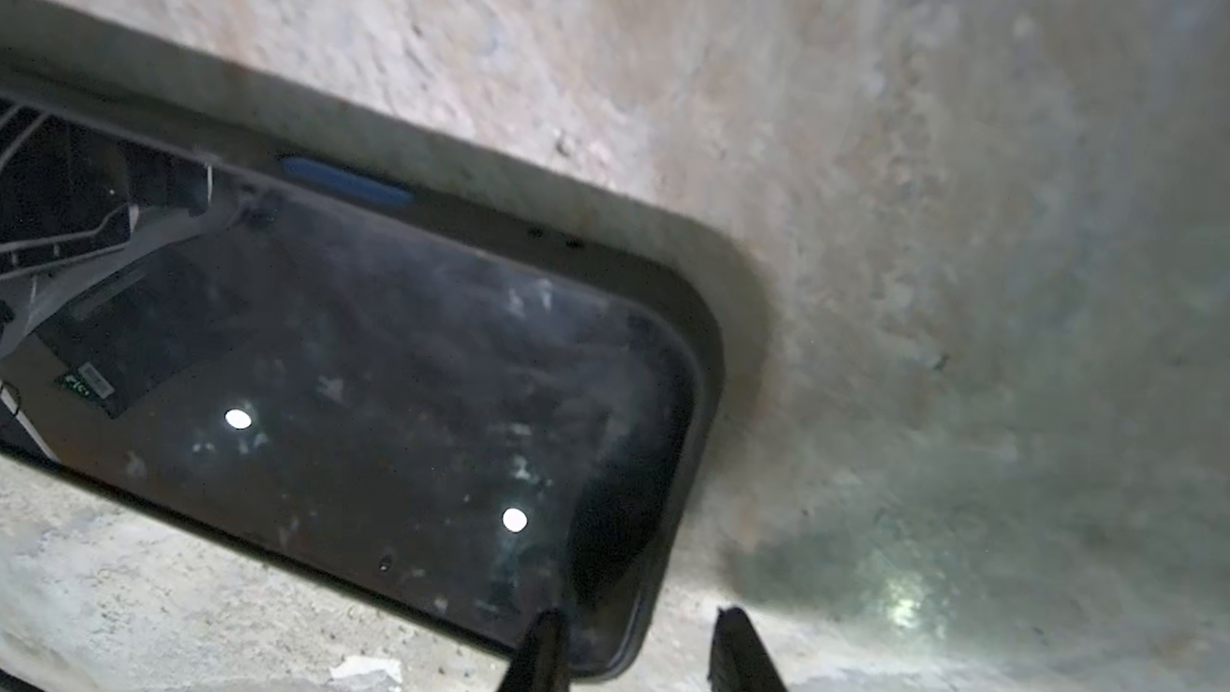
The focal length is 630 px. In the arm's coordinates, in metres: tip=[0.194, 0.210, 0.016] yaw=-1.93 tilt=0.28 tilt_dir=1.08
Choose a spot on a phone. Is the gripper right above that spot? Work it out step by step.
Phone: pixel (364, 375)
Spot straight below the gripper: (635, 625)
Offset right in the image: about -0.039 m
Offset up in the image: about 0.036 m
Image right, in the arm's axes = (cos(yaw), sin(yaw)) = (cos(-1.93), sin(-1.93)) = (-0.352, -0.936)
Image up, in the arm's axes = (-sin(yaw), cos(yaw)) = (0.936, -0.352)
Move = offset right * image right + offset up * image up = -0.039 * (-0.352, -0.936) + 0.036 * (0.936, -0.352) = (0.047, 0.024) m
New position = tip + move = (0.194, 0.210) + (0.047, 0.024) = (0.241, 0.234) m
Distance to move = sqrt(0.047^2 + 0.024^2) = 0.053 m
Lined up (within 0.02 m)? 0.053 >= 0.02, so no
